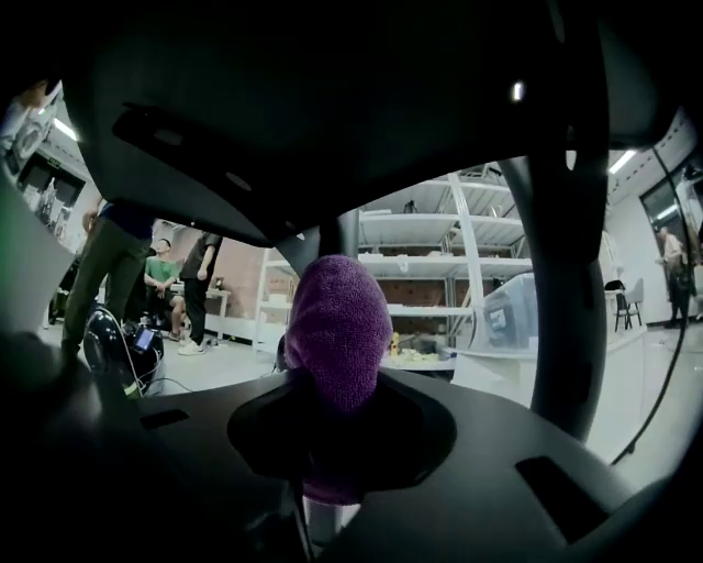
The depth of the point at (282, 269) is 182.0 centimetres.
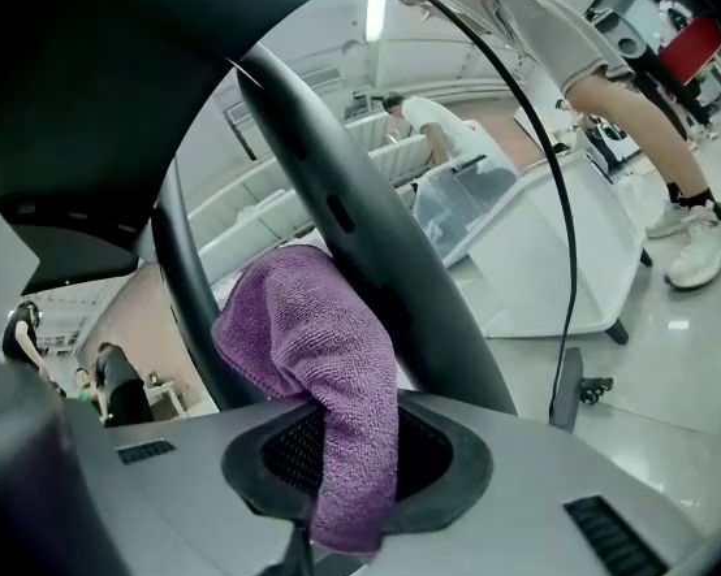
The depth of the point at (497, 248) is 46.1 centimetres.
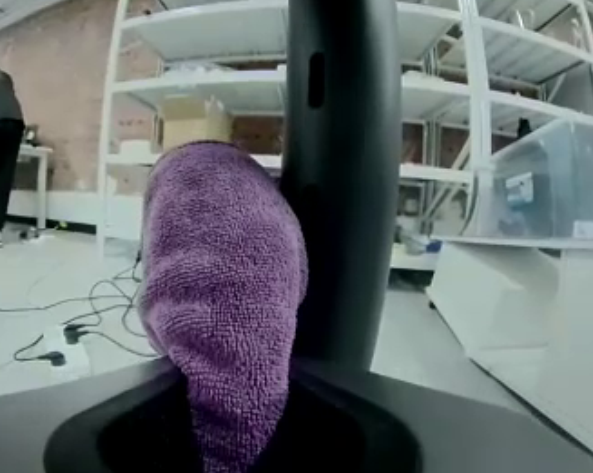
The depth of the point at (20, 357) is 43.3 centimetres.
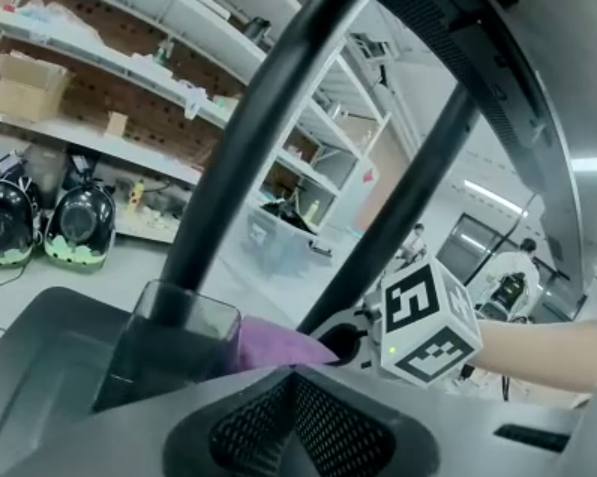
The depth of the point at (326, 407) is 7.7 centimetres.
